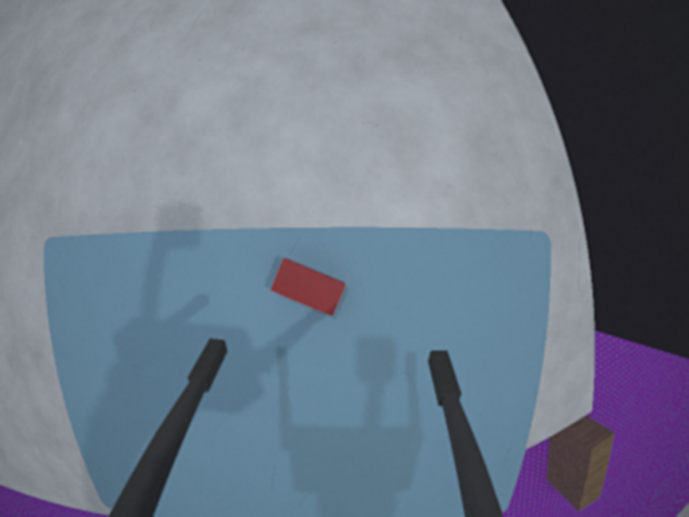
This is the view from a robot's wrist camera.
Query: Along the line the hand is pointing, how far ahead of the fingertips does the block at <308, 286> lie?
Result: Approx. 4in.
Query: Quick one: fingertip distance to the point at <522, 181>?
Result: Distance is 10in.
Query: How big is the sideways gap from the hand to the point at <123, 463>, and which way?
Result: Something like 10in left.
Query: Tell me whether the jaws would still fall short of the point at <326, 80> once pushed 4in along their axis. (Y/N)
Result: Y
